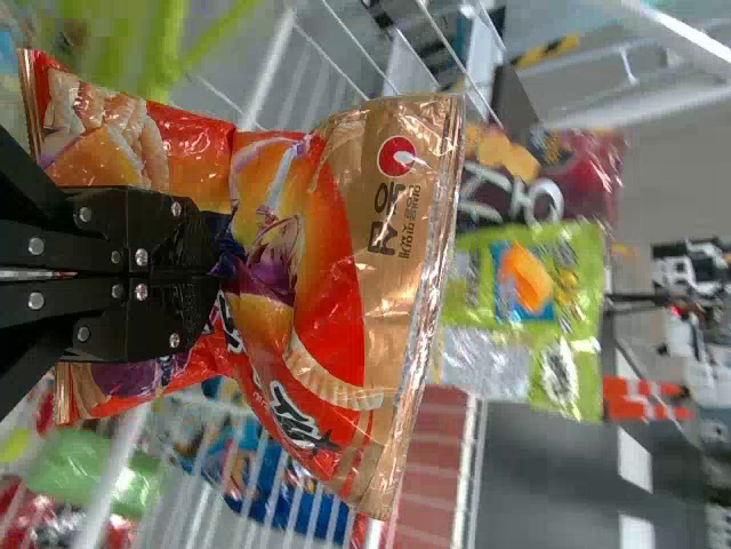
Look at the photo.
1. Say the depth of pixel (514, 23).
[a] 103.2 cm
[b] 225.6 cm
b
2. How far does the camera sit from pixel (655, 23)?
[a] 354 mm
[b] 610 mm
a
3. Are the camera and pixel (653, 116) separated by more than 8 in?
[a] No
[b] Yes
b
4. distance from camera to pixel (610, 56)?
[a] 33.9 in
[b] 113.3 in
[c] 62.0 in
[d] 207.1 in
c
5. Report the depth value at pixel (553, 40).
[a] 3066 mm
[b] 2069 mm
b
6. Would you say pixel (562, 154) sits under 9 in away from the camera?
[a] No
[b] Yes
a
